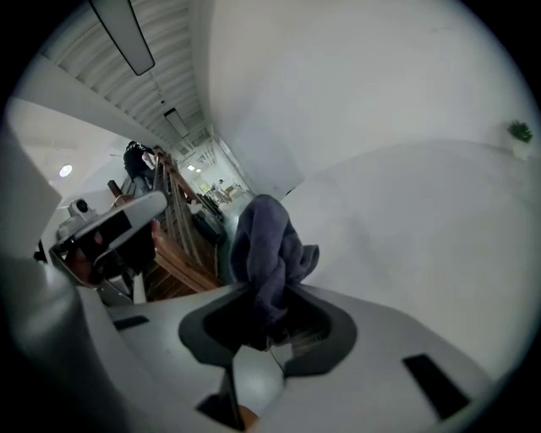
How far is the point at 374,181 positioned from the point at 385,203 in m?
0.09

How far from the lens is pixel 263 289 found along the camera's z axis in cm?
9.2

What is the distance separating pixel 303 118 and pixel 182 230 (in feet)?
5.36

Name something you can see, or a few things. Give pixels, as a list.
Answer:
- cloth (266, 245)

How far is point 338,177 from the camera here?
362mm

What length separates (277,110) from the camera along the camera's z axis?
71.2cm

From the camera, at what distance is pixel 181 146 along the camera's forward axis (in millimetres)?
2871

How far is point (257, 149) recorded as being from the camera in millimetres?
1428

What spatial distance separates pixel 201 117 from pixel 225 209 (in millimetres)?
2684

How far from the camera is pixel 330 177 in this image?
1.271 ft

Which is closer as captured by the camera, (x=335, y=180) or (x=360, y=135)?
(x=335, y=180)

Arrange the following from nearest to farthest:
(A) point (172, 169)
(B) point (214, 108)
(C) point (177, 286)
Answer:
(C) point (177, 286)
(B) point (214, 108)
(A) point (172, 169)

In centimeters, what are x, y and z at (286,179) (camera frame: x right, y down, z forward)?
(16.5, -40.9, 133.7)

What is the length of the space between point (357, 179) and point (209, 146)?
4.09 m

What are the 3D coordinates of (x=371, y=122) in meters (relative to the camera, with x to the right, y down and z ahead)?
(0.380, -0.364, 0.344)

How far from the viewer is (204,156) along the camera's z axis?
3271 mm

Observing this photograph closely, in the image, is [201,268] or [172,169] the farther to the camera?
[172,169]

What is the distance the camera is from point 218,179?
372.8 centimetres
